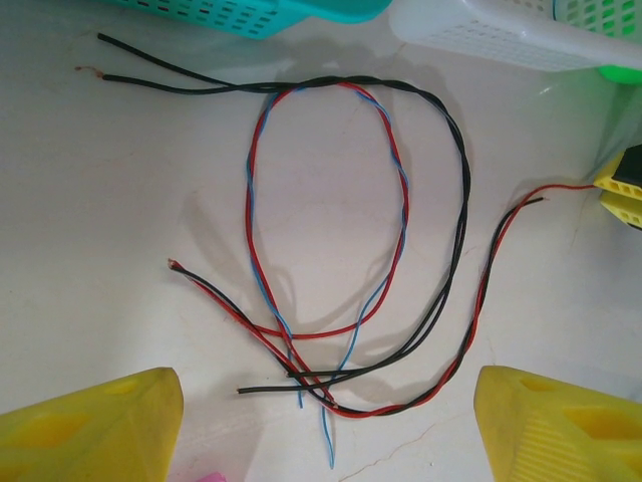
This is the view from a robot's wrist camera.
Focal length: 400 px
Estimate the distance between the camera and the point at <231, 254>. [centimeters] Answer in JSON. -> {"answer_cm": 25.8}
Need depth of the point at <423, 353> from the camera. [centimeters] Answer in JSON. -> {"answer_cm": 31.9}
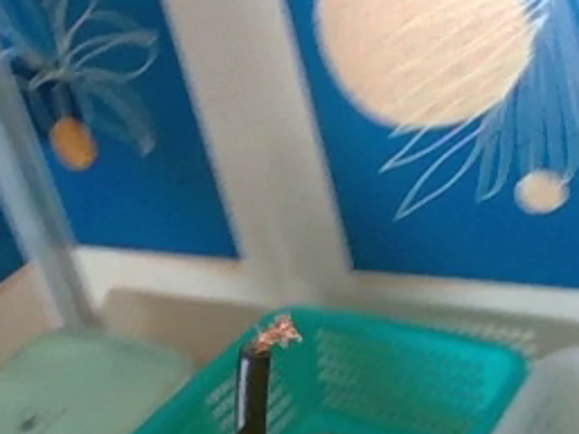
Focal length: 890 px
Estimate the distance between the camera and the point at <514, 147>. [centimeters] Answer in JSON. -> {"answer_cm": 68.2}
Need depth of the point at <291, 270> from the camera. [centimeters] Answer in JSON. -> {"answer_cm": 87.2}
